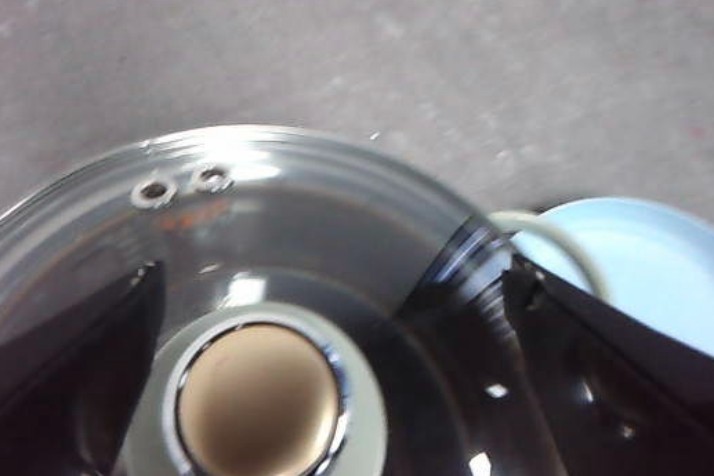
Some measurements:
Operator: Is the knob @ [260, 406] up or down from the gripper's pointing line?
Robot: down
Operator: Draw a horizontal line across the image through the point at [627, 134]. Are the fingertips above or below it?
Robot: below
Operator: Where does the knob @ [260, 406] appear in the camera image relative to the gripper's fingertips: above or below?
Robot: below
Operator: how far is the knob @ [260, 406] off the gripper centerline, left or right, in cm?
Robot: left: 2.0 centimeters
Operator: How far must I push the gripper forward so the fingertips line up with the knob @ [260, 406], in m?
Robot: ~0.018 meters
